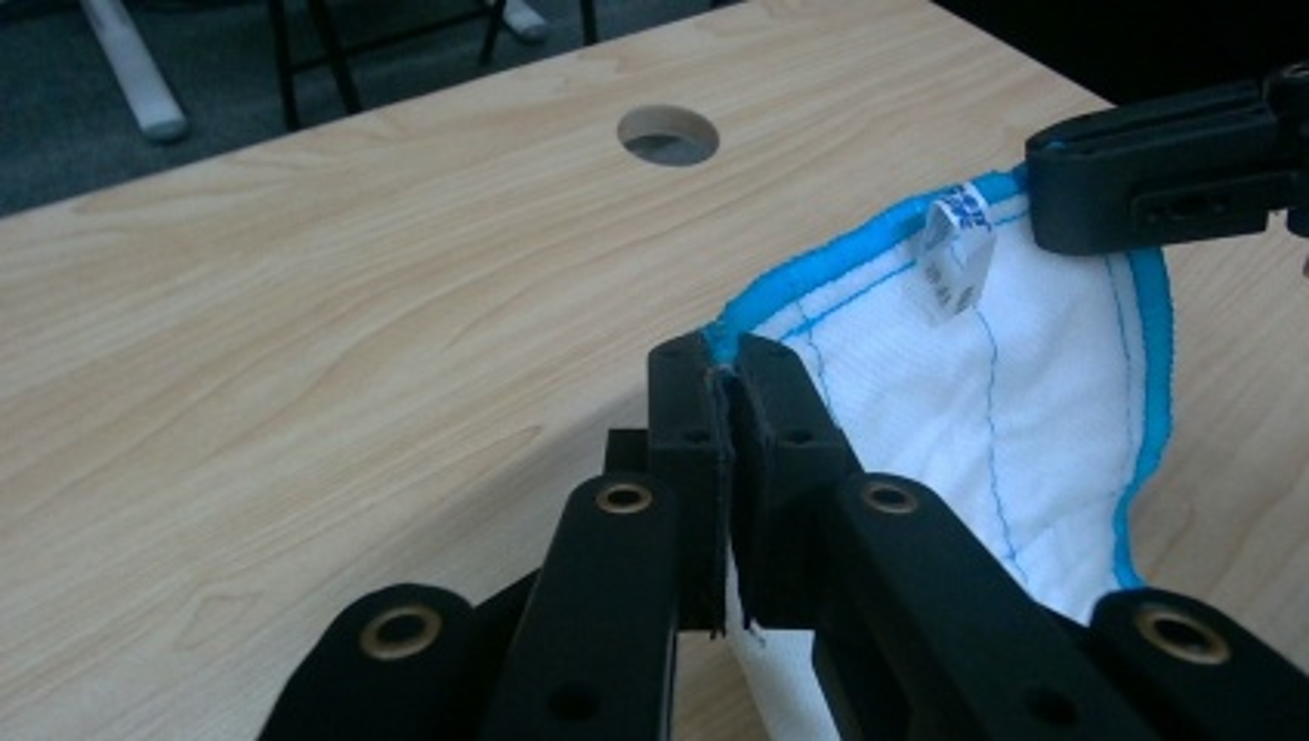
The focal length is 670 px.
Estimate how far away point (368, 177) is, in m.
0.286
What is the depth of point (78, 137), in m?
1.174
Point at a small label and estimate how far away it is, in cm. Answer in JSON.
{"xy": [952, 248], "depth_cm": 11.2}
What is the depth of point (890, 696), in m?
0.062
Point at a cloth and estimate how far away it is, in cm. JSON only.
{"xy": [1001, 399], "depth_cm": 14.4}
